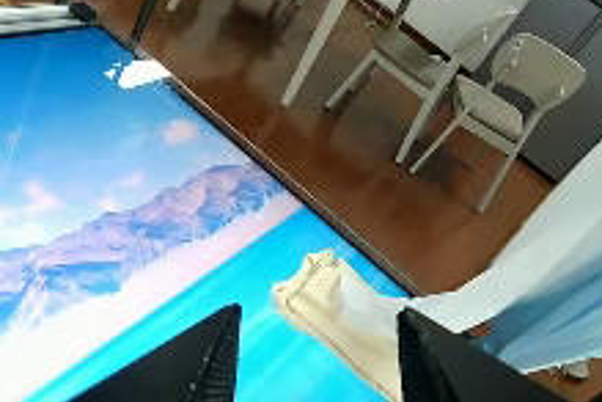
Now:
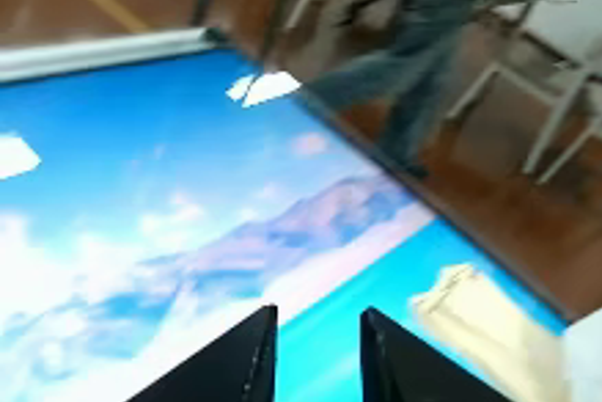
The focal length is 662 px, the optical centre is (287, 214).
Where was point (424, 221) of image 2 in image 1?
[292, 210]
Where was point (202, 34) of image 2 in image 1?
[67, 10]
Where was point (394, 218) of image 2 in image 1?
[263, 207]
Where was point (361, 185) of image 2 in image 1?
[232, 173]
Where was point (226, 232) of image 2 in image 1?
[85, 223]
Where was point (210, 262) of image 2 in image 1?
[65, 255]
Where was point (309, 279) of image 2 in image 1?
[171, 271]
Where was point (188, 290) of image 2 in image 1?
[37, 287]
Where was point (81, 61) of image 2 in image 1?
out of view
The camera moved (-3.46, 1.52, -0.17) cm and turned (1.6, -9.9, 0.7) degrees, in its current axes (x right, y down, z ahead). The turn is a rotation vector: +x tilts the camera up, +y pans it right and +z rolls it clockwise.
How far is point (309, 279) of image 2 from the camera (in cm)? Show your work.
Same point in image 1: (171, 271)
Lens distortion: small
Corrected for the turn = (171, 271) rotated by (-1.6, 9.9, -0.7) degrees = (287, 289)
Shift in x = 287 - 309 = -22 px
Pixels from centre = 287 - 287 = 0 px
Depth = (focal length · move right - pixels from centre · move ahead) / shift = (662 · (-3.46) - 0 · (-0.17)) / (-22) = (-2290.52 - 0) / (-22) = -2290.52 / (-22) = 104.1 cm
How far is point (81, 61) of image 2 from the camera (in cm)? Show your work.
Same point in image 1: out of view, so can't triangulate
Depth by eye ≈ 124.6 cm
